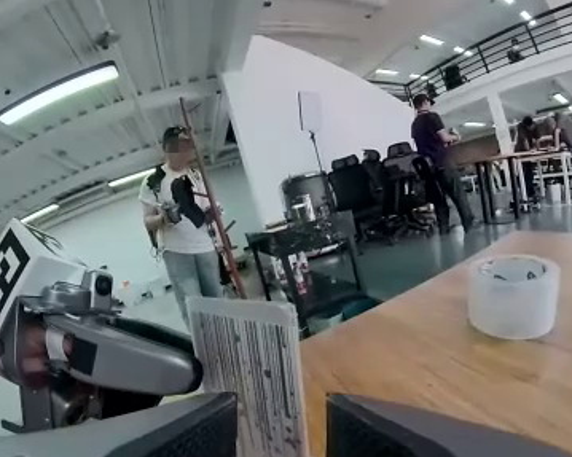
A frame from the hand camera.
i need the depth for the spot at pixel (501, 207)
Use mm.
~3078 millimetres.
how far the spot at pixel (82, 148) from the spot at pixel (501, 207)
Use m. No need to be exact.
~6.58 metres.
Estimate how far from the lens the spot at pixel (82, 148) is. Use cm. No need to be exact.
~317 centimetres.
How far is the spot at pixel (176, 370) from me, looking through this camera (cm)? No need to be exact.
~11 centimetres.
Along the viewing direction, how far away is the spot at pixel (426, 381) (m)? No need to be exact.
~0.18 metres.
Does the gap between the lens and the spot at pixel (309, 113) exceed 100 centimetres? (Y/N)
Y.
